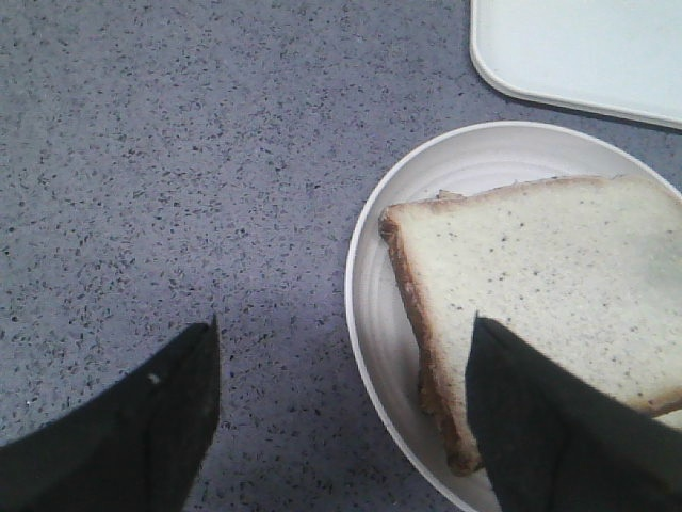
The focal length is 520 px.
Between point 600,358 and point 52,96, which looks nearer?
point 600,358

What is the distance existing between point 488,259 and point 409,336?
5.6 cm

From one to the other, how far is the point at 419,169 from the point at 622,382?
130 mm

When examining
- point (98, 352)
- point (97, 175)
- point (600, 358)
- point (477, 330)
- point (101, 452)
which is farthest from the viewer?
point (97, 175)

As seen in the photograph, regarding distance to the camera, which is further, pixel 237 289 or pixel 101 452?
pixel 237 289

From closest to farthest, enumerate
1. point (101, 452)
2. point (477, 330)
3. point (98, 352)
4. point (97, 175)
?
point (101, 452) → point (477, 330) → point (98, 352) → point (97, 175)

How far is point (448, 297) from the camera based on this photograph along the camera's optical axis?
21.7 centimetres

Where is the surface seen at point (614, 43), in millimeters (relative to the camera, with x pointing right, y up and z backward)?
(181, 126, -351)

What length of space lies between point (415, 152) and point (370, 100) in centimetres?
6.1

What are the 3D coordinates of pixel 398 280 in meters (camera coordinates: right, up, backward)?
(0.025, -0.021, -0.232)

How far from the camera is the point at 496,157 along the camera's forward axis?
28.6cm

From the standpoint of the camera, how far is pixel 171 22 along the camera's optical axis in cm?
31.0

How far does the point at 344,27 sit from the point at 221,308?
0.192 metres

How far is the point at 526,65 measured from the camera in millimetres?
332

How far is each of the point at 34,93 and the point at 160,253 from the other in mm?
116

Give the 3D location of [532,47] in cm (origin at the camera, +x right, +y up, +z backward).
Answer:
(12.3, 11.9, -33.9)

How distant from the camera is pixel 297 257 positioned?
262 millimetres

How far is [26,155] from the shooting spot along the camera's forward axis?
26.5cm

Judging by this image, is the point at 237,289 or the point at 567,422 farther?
the point at 237,289

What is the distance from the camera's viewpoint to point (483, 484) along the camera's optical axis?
0.224m

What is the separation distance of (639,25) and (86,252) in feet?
1.236

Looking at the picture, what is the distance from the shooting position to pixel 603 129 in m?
0.323

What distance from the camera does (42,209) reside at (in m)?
0.254
